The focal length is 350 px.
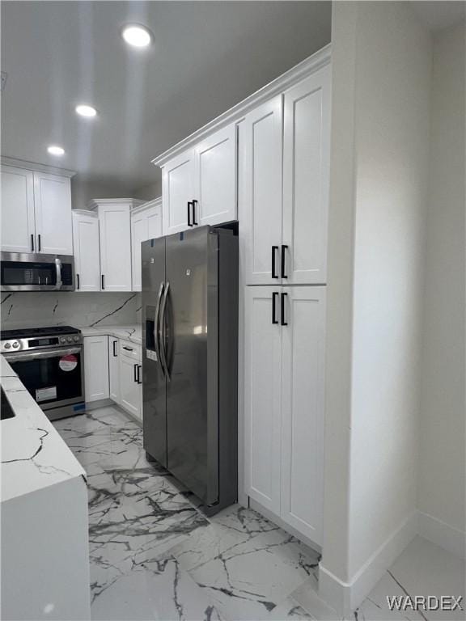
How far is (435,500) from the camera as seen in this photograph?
1.88m

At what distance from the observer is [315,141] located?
162cm

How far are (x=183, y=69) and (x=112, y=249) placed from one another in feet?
7.72

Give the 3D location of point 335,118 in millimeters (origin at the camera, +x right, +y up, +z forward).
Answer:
(397, 745, 1374)

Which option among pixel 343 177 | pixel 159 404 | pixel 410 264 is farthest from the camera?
pixel 159 404

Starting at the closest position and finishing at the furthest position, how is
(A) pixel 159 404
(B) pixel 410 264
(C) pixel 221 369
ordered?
1. (B) pixel 410 264
2. (C) pixel 221 369
3. (A) pixel 159 404

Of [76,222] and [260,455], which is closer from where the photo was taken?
[260,455]

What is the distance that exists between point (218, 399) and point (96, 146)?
256 cm

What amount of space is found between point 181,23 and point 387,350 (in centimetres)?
185

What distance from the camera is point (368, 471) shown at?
1516 mm

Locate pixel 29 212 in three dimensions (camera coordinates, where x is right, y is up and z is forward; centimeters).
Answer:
(-206, 99, 359)

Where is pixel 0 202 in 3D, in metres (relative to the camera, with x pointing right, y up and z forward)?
(-2.23, 1.03, 3.39)

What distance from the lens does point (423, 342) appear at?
1.91m

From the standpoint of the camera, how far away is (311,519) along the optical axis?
5.66ft

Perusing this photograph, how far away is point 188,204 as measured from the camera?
237 cm

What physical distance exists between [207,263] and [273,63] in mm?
1242

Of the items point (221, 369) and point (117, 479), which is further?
point (117, 479)

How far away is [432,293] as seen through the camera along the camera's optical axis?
73.4 inches

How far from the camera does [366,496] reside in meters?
1.52

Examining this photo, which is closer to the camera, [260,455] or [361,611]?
[361,611]

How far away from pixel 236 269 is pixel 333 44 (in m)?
1.12

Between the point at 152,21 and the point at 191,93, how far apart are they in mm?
643

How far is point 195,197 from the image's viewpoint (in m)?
2.37
